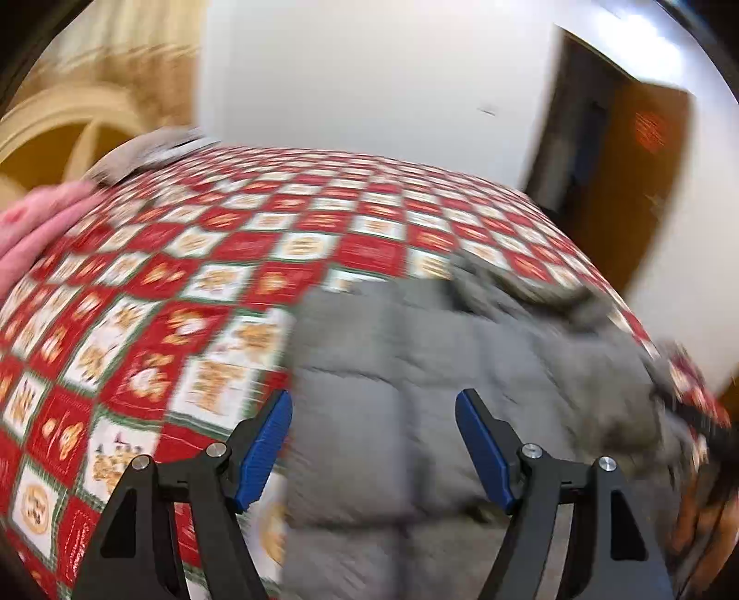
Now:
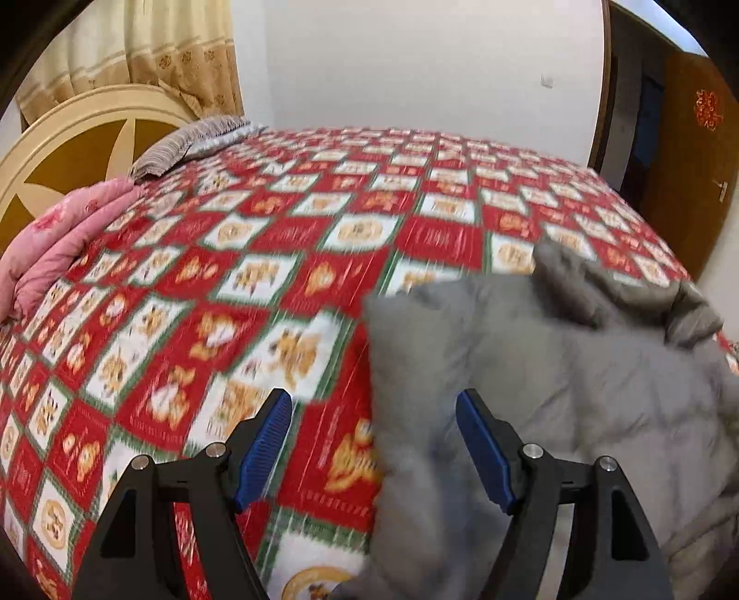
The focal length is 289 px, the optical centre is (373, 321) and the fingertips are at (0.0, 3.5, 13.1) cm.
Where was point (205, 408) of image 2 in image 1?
[183, 384]
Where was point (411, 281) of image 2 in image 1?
[346, 285]
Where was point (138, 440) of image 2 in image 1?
[121, 415]
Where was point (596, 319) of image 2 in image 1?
[503, 313]
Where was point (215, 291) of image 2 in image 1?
[183, 292]
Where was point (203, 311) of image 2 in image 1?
[174, 308]
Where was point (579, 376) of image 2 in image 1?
[487, 358]
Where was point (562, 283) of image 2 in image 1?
[466, 284]
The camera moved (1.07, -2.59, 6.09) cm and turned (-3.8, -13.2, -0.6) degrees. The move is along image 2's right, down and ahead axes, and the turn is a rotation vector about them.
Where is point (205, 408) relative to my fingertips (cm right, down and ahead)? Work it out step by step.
In image 1: (183, 384)
Lens distortion: too large to triangulate
Depth by eye ≈ 17.6 cm
Right of the camera ≈ -12.1 cm
Down from the camera ≈ 6.3 cm
From the fingertips = (right, down, depth) - fingertips = (-12.1, 6.3, 17.6) - (0.0, 3.5, 13.1) = (-12.1, 2.8, 4.5) cm
If I closed now, would that point be between the fingertips? no
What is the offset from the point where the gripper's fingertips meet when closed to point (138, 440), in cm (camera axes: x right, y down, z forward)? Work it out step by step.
In image 1: (121, 415)
Lens distortion: significant, but it mostly cancels in the depth
With the camera's turn undone = (121, 415) rotated by (3.8, 13.2, 0.6) degrees = (222, 380)
Shift in x = 222 - 138 = 84 px
Pixels from centre = 222 - 373 = -151 px
Depth = (focal length × move right - pixels from centre × move ahead) / shift = (289 × 1.07 - (-151) × 6.09) / 84 = (309.23 - (-919.59)) / 84 = 1228.82 / 84 = 14.6 cm
Right of the camera ≈ -17.3 cm
Down from the camera ≈ 8.8 cm
From the fingertips = (right, down, depth) - fingertips = (-17.3, 8.8, 14.6) - (0.0, 3.5, 13.1) = (-17.3, 5.3, 1.5) cm
If I closed now, would that point be between the fingertips? no
